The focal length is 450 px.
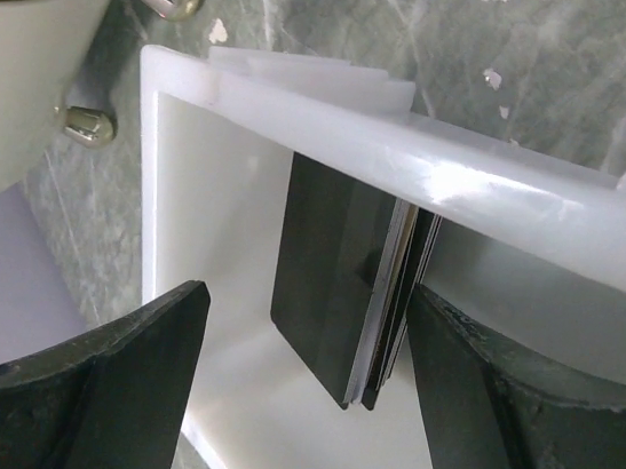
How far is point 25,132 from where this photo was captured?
0.746 ft

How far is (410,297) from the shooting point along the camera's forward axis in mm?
143

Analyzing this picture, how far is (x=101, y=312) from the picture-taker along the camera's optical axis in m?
0.391

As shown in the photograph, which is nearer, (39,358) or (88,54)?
(39,358)

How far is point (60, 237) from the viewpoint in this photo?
41.8cm

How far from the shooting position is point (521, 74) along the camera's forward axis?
0.131m

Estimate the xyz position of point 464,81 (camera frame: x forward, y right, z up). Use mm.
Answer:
(143, 49, 49)

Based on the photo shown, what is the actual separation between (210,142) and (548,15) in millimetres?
103

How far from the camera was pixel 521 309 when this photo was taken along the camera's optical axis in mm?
146

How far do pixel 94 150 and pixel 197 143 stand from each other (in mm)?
237

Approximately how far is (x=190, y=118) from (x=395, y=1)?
3.23 inches

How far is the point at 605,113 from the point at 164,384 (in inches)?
5.42

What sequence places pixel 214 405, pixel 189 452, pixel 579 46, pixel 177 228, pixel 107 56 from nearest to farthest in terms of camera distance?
pixel 579 46
pixel 177 228
pixel 214 405
pixel 107 56
pixel 189 452

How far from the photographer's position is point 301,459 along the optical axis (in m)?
0.161

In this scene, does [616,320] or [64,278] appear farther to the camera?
[64,278]

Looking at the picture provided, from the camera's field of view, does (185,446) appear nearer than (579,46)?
No

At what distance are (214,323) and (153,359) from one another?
65 millimetres

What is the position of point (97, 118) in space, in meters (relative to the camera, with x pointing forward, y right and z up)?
(0.290, -0.138, 0.074)

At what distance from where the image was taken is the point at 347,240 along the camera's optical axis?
5.43 inches

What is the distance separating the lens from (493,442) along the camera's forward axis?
0.074 metres

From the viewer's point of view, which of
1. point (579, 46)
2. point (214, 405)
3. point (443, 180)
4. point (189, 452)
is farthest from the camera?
point (189, 452)

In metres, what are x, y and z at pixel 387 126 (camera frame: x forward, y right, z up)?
(0.079, 0.013, 0.019)

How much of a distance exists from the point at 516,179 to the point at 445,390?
0.188ft
